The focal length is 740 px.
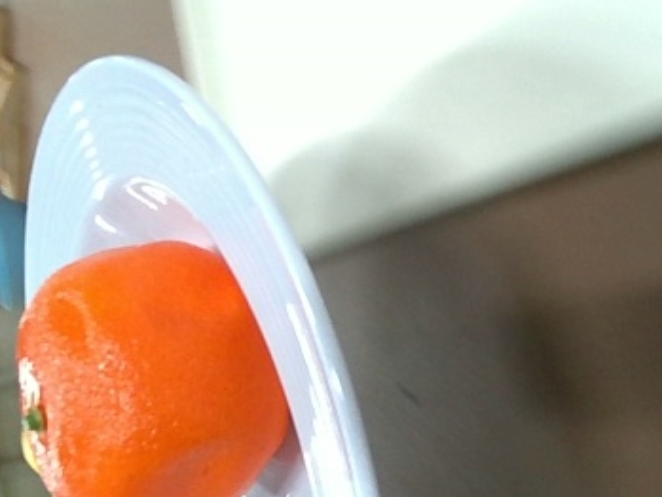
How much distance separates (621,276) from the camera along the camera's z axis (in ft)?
0.533

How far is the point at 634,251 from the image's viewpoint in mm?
159

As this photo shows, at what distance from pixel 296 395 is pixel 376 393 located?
5.50 inches

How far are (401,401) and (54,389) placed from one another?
0.389 feet

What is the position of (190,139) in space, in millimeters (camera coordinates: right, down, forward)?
(-27, -21, 149)

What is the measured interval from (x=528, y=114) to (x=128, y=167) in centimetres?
10.2

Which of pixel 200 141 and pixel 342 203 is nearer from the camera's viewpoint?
pixel 200 141

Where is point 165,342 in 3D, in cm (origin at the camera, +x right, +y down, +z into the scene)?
(-3.6, 2.1, 16.5)

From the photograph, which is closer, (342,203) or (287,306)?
(287,306)

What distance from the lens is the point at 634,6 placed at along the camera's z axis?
0.149 metres

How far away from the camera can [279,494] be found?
19.9cm

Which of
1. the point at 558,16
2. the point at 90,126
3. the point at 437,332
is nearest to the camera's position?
the point at 558,16

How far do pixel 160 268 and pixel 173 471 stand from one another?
0.047m

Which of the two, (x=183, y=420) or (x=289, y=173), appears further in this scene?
(x=289, y=173)

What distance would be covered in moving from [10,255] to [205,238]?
0.738 m

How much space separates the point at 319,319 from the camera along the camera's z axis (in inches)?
4.65

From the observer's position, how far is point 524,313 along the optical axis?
0.191 meters

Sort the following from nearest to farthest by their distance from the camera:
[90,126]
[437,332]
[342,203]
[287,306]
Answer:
[287,306], [90,126], [437,332], [342,203]

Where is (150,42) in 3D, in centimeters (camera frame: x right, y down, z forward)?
(-10.5, -12.1, 45.2)

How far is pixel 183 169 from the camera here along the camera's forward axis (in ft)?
0.531

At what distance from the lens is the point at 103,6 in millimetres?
535

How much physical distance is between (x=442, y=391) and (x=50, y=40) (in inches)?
24.10

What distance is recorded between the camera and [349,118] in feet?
0.821
